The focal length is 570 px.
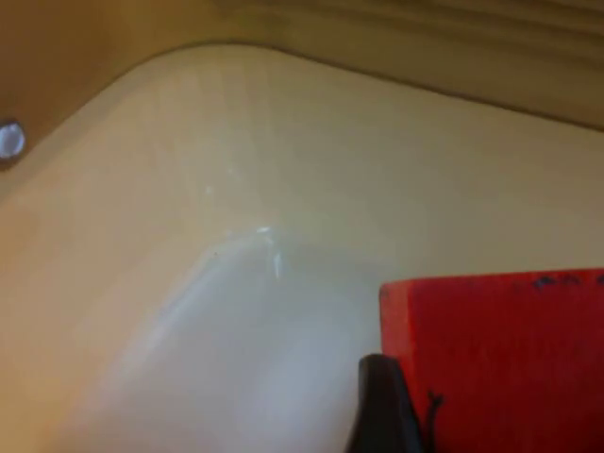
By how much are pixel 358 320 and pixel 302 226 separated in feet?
0.251

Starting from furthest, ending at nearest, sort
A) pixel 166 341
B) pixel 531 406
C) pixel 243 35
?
pixel 166 341, pixel 243 35, pixel 531 406

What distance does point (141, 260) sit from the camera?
35.7 cm

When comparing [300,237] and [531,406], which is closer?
[531,406]

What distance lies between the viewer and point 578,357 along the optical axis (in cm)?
9.8

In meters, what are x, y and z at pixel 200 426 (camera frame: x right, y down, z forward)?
(-0.052, 0.094, 0.298)

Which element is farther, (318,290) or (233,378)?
(318,290)

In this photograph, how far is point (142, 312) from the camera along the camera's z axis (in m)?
0.339

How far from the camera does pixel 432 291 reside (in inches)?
4.08

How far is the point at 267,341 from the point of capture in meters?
0.328

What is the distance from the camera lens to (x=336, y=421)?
29.7cm

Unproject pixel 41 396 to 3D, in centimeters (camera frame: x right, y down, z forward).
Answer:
(-13.4, 7.9, 29.9)

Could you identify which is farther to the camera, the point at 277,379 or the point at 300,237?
the point at 300,237

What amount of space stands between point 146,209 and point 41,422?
0.130 meters

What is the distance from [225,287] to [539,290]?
0.267 meters

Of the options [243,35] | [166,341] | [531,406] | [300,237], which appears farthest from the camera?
[300,237]

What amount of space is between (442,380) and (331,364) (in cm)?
22.3

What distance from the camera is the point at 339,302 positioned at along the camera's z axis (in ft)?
1.130

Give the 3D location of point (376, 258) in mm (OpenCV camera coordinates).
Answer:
(47, 10, 362)

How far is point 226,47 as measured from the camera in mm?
295

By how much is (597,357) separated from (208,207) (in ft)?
1.027

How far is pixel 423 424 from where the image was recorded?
0.311 feet

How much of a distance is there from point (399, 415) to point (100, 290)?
277 mm
